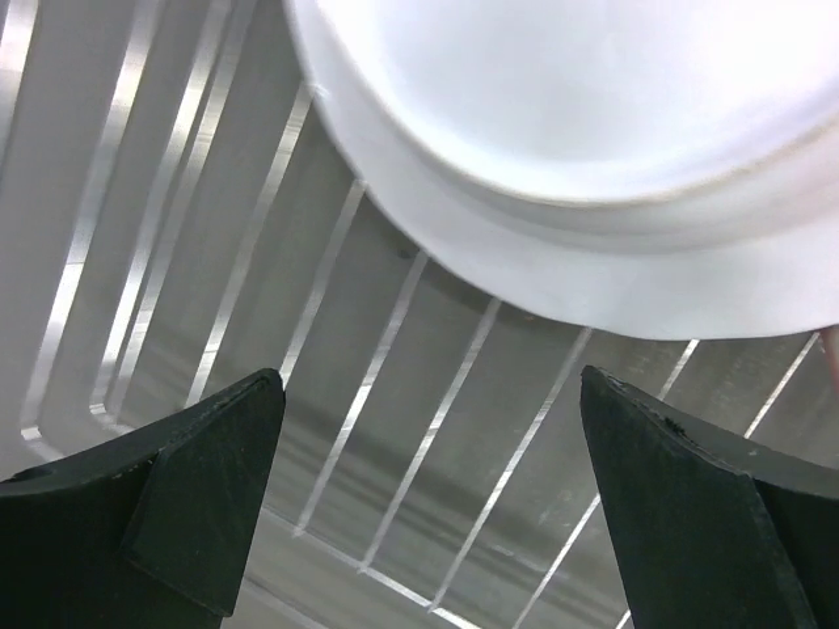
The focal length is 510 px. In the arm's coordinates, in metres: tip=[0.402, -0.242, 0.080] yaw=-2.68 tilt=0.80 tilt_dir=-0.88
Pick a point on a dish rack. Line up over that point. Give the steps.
Dish rack: pixel (193, 241)
Going straight down, the gripper lands at: (463, 349)
Gap right in the picture ≈ -0.117 m
Gap up in the picture ≈ 0.044 m
Picture right, in the arm's axes = (cos(yaw), sin(yaw)) = (cos(-2.68), sin(-2.68)) = (-0.895, -0.445)
Picture up, in the arm's axes = (-sin(yaw), cos(yaw)) = (0.445, -0.895)
Move = gap right × picture right + gap up × picture up = -0.117 × (-0.895, -0.445) + 0.044 × (0.445, -0.895) = (0.124, 0.013) m
Target = tip + move = (0.402, -0.242) + (0.124, 0.013) = (0.526, -0.229) m
Distance to move = √(0.124² + 0.013²) = 0.125 m
Lined up before moving (within 0.02 m)? 0.125 ≥ 0.02, so no
